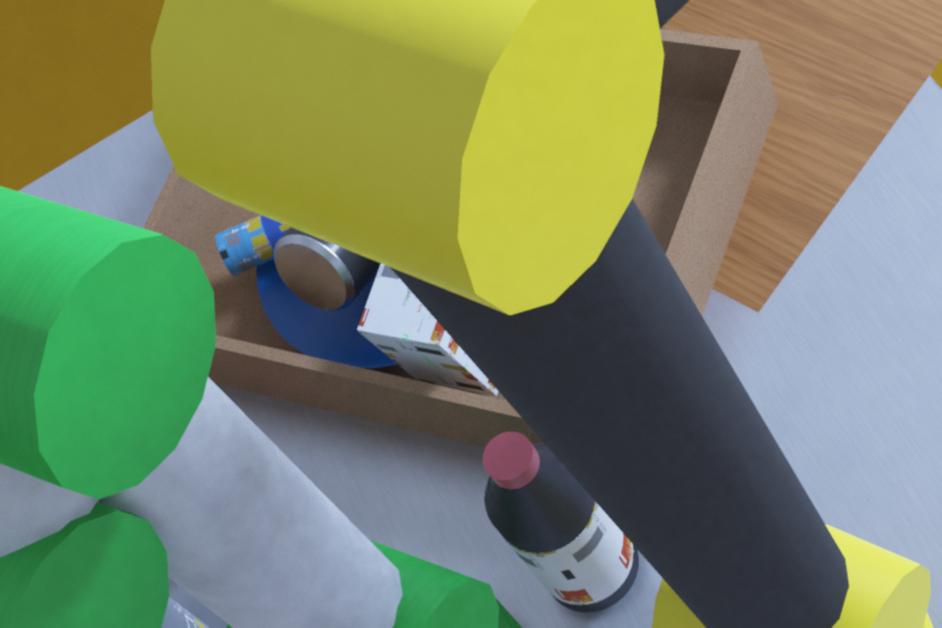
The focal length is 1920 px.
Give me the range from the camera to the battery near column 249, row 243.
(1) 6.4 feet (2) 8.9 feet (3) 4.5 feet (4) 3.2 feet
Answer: 3
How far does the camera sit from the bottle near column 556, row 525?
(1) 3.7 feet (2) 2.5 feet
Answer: 1
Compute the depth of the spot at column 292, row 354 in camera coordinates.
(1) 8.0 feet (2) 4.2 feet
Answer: 2
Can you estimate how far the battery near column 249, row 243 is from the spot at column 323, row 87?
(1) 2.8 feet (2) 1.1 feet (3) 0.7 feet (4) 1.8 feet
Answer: 1
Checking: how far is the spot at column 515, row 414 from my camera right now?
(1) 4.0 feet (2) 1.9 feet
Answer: 1
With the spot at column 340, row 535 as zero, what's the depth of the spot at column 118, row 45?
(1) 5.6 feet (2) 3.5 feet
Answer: 1
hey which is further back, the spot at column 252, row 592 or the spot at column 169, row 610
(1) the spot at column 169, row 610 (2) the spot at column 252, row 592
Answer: 1
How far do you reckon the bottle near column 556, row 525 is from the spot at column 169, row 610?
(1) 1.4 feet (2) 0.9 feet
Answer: 2
